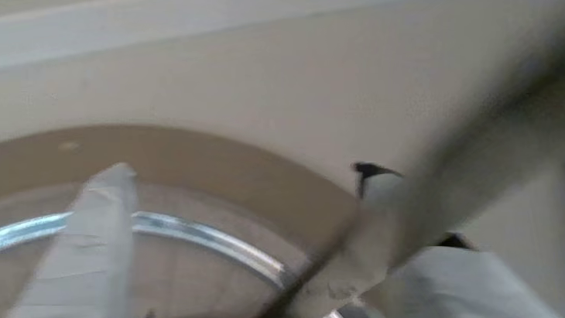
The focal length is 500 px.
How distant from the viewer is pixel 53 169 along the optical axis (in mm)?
195

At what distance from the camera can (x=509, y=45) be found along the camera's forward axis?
271mm

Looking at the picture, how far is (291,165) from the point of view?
8.45 inches

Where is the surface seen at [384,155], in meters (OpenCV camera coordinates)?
(0.043, -0.001, 0.227)

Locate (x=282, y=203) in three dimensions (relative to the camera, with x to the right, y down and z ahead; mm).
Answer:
(-1, 18, 205)

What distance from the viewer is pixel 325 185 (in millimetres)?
213

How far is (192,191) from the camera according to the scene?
0.652 feet

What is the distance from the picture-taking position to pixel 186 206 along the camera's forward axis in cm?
19.3

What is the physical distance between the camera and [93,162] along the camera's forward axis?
0.656 ft

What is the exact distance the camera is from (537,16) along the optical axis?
28.5 cm

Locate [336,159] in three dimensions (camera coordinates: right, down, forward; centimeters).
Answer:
(2.2, 0.1, 22.1)

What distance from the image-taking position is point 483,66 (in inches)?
10.30
